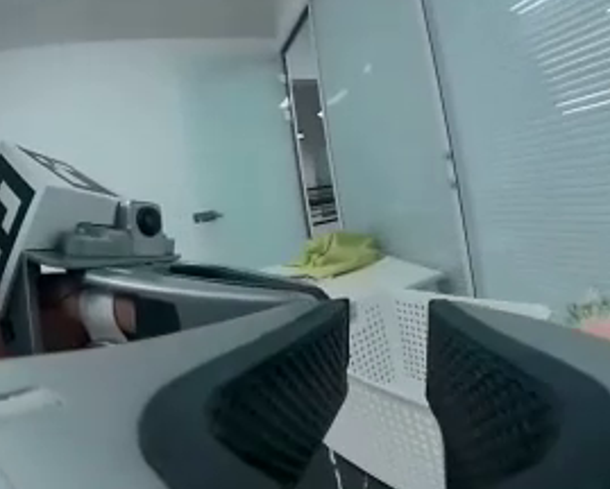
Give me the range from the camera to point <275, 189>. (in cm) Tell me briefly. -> The depth of point <275, 189> is 293.5 centimetres.
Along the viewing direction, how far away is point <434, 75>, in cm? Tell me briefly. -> From the viewpoint of this photo, point <434, 75> is 96.4 centimetres away.
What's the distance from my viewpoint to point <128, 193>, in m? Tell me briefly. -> Point <128, 193> has a depth from the camera of 2.685 metres.
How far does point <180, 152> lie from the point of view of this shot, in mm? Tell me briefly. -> The camera sees point <180, 152> at a depth of 2724 millimetres.
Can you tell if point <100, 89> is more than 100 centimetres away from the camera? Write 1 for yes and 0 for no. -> 1
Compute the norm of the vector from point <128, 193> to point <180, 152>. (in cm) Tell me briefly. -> The actual distance between point <128, 193> and point <180, 152> is close to 51.6 centimetres.
